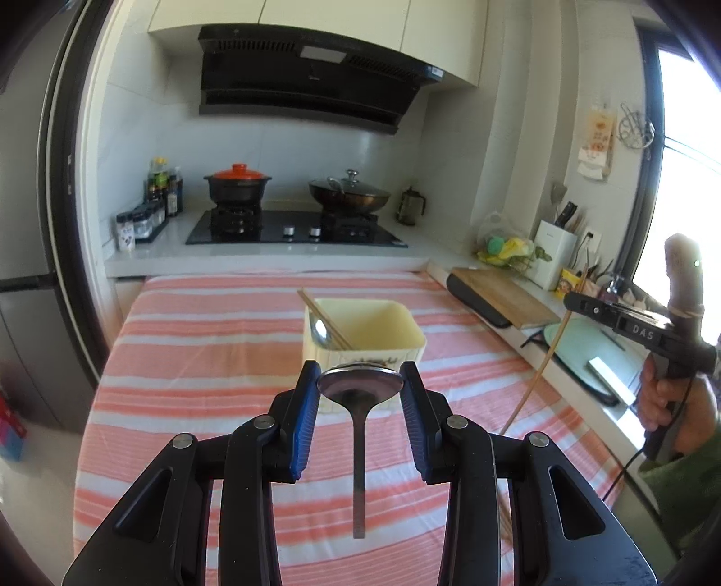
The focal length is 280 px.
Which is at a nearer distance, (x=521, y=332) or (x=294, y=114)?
(x=521, y=332)

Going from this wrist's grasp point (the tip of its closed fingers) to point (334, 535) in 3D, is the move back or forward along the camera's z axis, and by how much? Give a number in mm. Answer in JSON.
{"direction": "forward", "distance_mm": 94}

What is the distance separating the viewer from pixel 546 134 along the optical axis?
2.492ft

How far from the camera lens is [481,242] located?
1002 mm

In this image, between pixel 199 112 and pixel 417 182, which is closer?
pixel 199 112

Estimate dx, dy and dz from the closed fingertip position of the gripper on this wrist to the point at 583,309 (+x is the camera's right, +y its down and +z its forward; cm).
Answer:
(20.9, -2.5, 6.5)

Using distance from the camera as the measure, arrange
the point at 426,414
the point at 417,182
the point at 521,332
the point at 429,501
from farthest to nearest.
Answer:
the point at 417,182 → the point at 521,332 → the point at 429,501 → the point at 426,414

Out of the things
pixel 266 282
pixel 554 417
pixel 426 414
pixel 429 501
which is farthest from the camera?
pixel 266 282

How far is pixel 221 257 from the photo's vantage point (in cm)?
66.2

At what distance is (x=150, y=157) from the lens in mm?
767

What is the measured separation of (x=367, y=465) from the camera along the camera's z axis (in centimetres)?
31.7

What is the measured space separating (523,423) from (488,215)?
2.815 ft

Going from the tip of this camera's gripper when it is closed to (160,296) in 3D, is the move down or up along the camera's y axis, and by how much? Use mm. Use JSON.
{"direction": "up", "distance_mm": 39}

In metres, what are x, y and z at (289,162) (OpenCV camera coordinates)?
(-0.306, -0.605, 1.111)

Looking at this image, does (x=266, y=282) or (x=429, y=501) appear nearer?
(x=429, y=501)

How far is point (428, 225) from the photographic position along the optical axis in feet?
4.086

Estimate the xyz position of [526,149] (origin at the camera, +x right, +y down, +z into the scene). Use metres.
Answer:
(0.692, -0.610, 0.870)

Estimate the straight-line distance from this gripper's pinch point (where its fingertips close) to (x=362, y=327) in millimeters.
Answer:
330

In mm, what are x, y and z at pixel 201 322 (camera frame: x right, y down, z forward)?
(-316, 49, 496)

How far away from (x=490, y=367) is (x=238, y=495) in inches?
23.17

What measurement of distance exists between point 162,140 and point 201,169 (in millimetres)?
244

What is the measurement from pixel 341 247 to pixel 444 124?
817 mm

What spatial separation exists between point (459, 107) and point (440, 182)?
14.87 inches

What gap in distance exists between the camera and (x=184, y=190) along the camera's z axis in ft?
3.217

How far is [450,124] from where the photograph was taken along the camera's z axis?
102.5 cm

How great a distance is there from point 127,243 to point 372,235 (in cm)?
84.0

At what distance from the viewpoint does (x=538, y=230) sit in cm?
90.6
